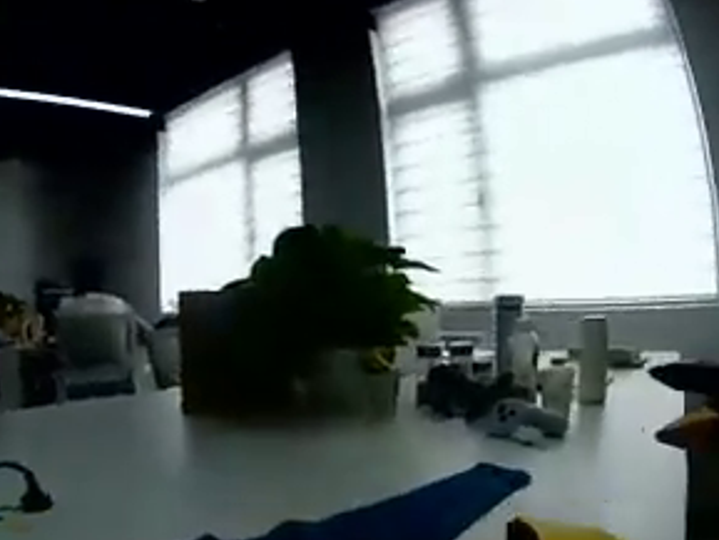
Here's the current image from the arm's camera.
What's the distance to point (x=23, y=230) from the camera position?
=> Roughly 4.51 m
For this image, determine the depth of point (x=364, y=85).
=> Roughly 3.03 m
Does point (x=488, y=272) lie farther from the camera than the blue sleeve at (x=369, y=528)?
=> Yes
